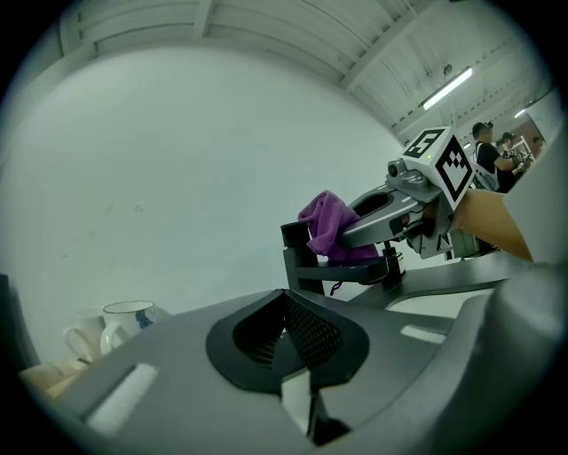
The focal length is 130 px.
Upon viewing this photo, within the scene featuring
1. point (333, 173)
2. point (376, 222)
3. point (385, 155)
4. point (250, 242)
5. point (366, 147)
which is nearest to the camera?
point (376, 222)

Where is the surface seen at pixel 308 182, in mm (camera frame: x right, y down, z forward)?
(63, -115, 346)

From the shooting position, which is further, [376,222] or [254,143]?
[254,143]

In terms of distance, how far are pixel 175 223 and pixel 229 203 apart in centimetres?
10.3

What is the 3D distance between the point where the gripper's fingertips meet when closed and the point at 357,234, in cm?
9.2

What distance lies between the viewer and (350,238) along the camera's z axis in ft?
0.49

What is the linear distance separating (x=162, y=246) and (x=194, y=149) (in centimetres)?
21.1

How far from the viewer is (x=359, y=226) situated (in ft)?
0.46

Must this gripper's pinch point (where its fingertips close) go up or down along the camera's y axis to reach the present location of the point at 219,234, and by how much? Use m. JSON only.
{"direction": "up", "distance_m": 0.039}

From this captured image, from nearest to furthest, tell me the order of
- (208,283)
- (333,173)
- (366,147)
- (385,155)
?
(208,283)
(333,173)
(366,147)
(385,155)

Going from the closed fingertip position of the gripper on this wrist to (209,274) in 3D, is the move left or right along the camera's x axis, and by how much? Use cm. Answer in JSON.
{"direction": "left", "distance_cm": 13.1}

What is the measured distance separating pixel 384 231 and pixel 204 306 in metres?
0.27

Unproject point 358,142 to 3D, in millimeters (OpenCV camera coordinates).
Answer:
(396, -450, 605)

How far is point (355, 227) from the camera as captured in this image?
0.14m

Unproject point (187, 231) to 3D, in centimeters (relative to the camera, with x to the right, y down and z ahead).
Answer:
(-16.3, 1.0, 19.7)

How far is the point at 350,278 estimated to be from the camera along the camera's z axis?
0.360 feet

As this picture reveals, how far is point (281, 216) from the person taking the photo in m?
0.28

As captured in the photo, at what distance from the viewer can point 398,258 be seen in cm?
33.0

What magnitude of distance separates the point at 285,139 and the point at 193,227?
1.128 ft

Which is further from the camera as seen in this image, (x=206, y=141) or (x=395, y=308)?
(x=206, y=141)

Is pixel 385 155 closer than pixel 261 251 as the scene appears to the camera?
No

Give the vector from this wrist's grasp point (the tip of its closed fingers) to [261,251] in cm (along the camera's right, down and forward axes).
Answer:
(-5.1, -0.5, 13.2)

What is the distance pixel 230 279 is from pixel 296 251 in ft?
0.40

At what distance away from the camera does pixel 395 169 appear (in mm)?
143

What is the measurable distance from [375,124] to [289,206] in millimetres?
1605

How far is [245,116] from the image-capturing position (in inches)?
12.90

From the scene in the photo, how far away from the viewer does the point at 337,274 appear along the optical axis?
122mm
